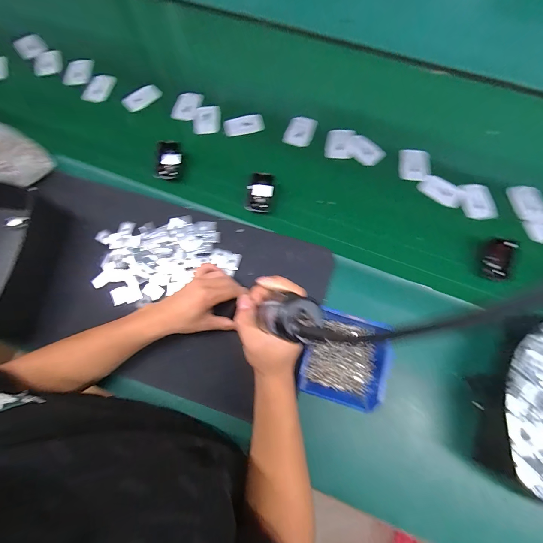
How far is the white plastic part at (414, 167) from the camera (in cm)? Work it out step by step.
Endpoints: (398, 166), (431, 166)
Real size ≈ 6.4 cm
Apparent size = 431 − 398 = 33 px
Focal length ≈ 280 px
Distance from the camera = focal length × real size / apparent size = 280 × 6.4 / 33 = 54.3 cm
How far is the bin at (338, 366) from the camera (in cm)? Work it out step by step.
Endpoints: (306, 346), (387, 372)
Real size ≈ 12.9 cm
Apparent size = √((387 − 306)² + (372 − 346)²) = 85 px
Distance from the camera = focal length × real size / apparent size = 280 × 12.9 / 85 = 42.5 cm
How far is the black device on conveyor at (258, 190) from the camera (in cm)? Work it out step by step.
Endpoints: (260, 173), (260, 213)
Real size ≈ 7.5 cm
Apparent size = 213 − 173 = 40 px
Distance from the camera = focal length × real size / apparent size = 280 × 7.5 / 40 = 52.5 cm
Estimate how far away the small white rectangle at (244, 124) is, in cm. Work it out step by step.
Endpoints: (224, 129), (263, 121)
Real size ≈ 8.5 cm
Apparent size = √((263 − 224)² + (129 − 121)²) = 40 px
Distance from the camera = focal length × real size / apparent size = 280 × 8.5 / 40 = 59.5 cm
